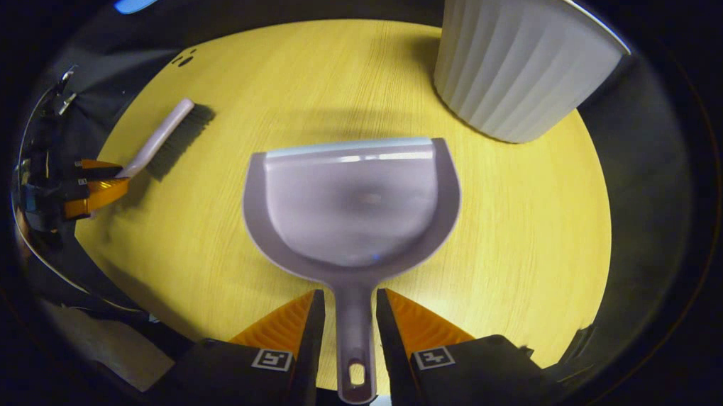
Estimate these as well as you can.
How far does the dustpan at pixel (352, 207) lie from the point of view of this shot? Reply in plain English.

Roughly 0.169 m.

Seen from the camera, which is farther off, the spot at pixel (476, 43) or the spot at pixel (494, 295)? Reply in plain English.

The spot at pixel (494, 295) sits farther back.

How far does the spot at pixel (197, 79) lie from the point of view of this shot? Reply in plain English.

About 0.269 m.

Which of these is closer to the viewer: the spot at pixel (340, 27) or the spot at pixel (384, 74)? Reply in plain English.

The spot at pixel (384, 74), by the look of it.

